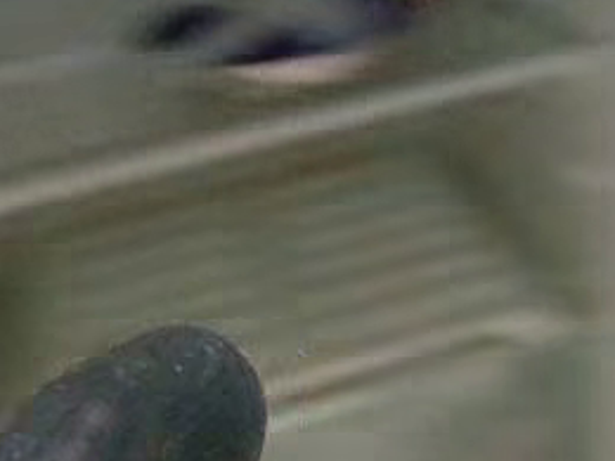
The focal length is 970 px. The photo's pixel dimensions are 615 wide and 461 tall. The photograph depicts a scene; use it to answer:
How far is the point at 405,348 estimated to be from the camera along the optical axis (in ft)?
1.93

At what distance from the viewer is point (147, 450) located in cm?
7.9

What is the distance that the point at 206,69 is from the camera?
52.2 cm

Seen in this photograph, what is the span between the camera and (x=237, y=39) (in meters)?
0.54

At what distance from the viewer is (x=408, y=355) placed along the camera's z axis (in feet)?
1.92

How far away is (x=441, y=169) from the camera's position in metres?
0.79

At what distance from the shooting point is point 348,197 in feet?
2.54
